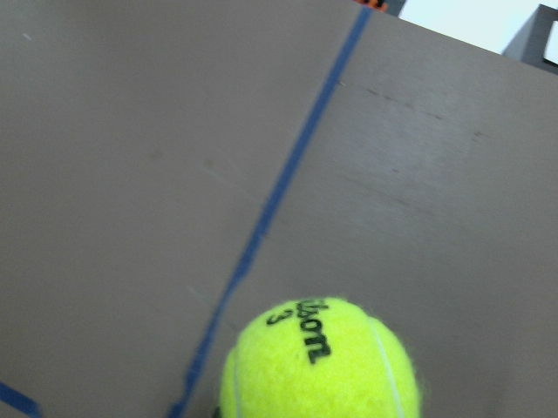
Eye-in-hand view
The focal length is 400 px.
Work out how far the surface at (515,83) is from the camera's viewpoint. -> around 33.0 centimetres
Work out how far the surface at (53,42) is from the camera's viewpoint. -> around 34.7 centimetres
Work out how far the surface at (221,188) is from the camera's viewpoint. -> around 31.1 centimetres
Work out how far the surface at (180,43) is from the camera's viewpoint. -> around 34.5 centimetres
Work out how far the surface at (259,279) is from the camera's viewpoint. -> around 29.2 centimetres
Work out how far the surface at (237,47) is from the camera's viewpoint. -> around 34.3 centimetres
